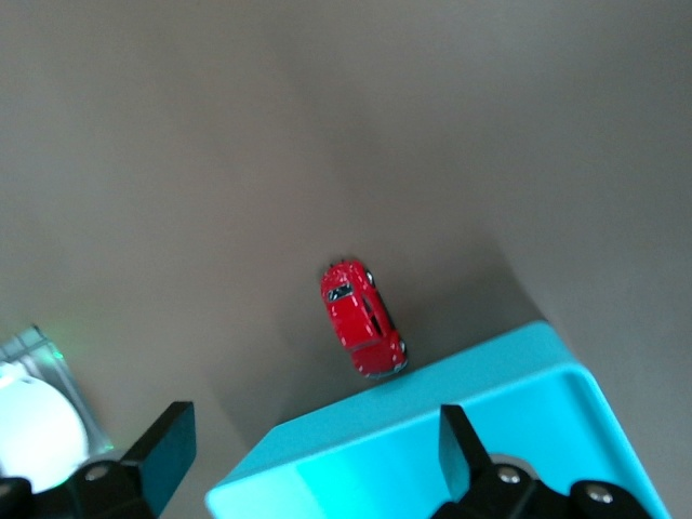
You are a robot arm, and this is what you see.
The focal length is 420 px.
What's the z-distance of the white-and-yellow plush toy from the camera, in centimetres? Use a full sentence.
I can't find the white-and-yellow plush toy in this picture.
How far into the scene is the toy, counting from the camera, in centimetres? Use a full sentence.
The distance between the lens and the toy is 32.2 centimetres.
